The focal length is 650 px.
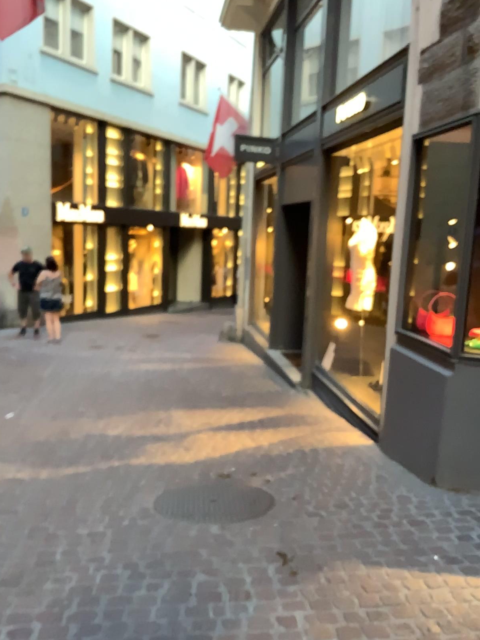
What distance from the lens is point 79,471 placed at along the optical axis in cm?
424

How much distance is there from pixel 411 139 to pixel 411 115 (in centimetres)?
16

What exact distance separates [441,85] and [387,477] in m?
2.59

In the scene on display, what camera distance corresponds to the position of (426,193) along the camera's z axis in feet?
15.7

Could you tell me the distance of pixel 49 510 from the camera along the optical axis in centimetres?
353

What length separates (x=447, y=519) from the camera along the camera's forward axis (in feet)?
11.2

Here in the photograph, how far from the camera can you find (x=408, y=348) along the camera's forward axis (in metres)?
4.50

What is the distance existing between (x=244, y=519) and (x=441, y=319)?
209 cm

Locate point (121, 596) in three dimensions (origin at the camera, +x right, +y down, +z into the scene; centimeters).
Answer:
(-47, 110, 257)

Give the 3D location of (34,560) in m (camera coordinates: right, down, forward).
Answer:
(-0.91, 1.07, 2.89)

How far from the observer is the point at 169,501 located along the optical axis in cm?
370

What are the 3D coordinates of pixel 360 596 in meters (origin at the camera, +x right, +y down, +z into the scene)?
(0.49, 1.11, 2.60)

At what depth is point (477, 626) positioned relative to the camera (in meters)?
2.40

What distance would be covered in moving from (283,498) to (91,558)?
4.11 ft

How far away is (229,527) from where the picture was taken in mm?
3308

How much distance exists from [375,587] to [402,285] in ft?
8.95

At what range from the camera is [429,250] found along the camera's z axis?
482 cm
